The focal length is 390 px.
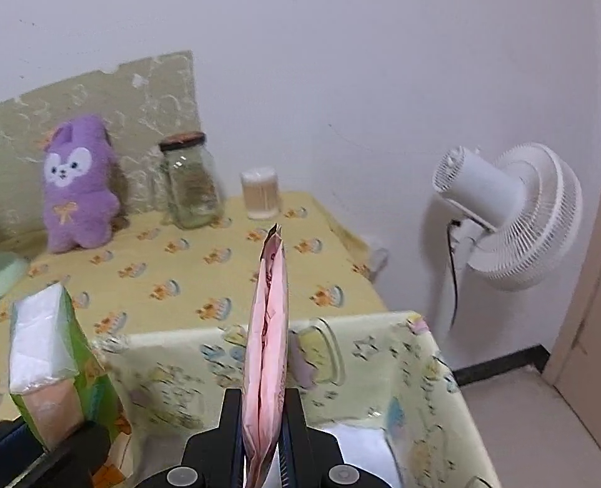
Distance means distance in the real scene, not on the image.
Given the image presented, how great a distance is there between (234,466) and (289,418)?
22mm

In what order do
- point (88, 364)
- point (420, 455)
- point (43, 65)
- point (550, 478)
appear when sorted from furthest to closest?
point (550, 478) > point (43, 65) > point (420, 455) > point (88, 364)

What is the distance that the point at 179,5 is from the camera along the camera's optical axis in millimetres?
535

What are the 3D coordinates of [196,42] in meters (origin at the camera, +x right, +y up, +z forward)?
(-0.162, 0.348, 0.571)

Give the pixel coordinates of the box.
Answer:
[423, 392]

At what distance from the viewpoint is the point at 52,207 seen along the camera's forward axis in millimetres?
522

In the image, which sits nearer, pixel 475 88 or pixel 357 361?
pixel 357 361

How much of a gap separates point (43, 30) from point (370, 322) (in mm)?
688

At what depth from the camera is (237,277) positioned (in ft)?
1.453

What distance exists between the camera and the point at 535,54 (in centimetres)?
69.5

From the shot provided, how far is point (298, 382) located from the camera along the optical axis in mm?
217

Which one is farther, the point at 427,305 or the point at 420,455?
the point at 427,305

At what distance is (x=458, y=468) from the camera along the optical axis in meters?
0.134

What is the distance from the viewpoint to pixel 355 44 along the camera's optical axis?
63.0cm

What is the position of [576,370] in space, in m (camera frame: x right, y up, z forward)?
(0.939, -0.369, 0.992)

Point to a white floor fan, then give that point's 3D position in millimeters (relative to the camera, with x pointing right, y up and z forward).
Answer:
(511, 211), at (373, 69, 609)

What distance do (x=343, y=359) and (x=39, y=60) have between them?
0.677 meters

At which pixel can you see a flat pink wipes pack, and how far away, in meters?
(268, 336), 0.104 meters

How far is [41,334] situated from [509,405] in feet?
4.402

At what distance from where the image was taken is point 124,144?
612mm
